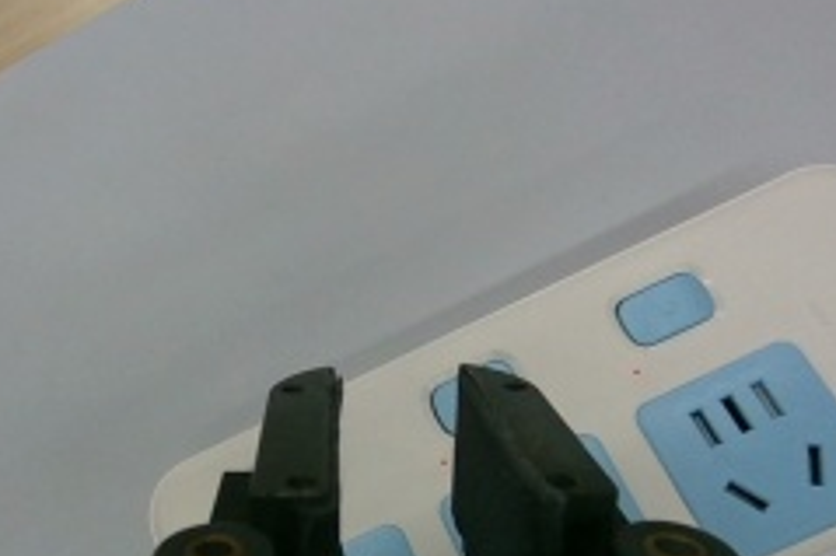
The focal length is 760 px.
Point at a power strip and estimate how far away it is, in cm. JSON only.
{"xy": [792, 386], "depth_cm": 14.4}
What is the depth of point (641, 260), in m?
0.16
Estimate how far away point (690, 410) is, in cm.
14.6
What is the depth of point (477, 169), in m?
0.21
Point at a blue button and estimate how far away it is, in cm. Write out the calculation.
Position in the image: (673, 305)
Endpoints: (623, 328), (705, 290)
Size in pixels = √((705 − 623)² + (328 − 290)²) = 90 px
Actual size ≈ 1.8 cm
Distance = focal length × actual size / size in pixels = 760 × 1.8 / 90 = 15.2 cm
